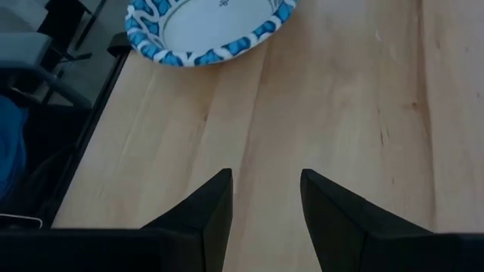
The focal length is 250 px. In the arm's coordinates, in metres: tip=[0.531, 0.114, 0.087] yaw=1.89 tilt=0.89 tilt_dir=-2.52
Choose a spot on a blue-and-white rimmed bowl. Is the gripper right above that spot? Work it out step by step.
Blue-and-white rimmed bowl: pixel (187, 33)
Spot straight below the gripper: (297, 212)
Error right in the picture ≈ -0.105 m
Error up in the picture ≈ 0.206 m
Picture right, in the arm's axes = (cos(yaw), sin(yaw)) = (cos(1.89), sin(1.89)) = (-0.314, 0.949)
Picture up, in the arm's axes = (-sin(yaw), cos(yaw)) = (-0.949, -0.314)
Move = error right * picture right + error up * picture up = -0.105 * (-0.314, 0.949) + 0.206 * (-0.949, -0.314) = (-0.163, -0.164) m
New position = tip + move = (0.531, 0.114) + (-0.163, -0.164) = (0.368, -0.050) m
Distance to move = sqrt((-0.163)^2 + (-0.164)^2) = 0.231 m
Lined up (within 0.02 m)? 0.231 >= 0.02, so no
